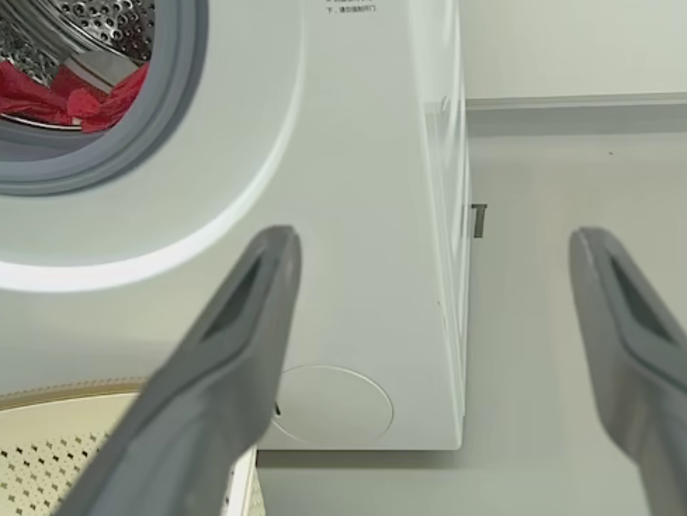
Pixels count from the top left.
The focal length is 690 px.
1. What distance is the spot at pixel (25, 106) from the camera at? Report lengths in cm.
I'd estimate 57.9 centimetres.
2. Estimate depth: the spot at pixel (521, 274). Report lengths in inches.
Roughly 32.5 inches.
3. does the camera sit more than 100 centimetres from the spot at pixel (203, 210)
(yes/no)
no
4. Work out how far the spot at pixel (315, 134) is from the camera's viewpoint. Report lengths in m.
That's 0.437 metres.
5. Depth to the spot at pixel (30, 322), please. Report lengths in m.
Roughly 0.575 metres from the viewpoint.
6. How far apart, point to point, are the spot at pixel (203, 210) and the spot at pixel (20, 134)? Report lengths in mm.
Estimated: 178 millimetres.
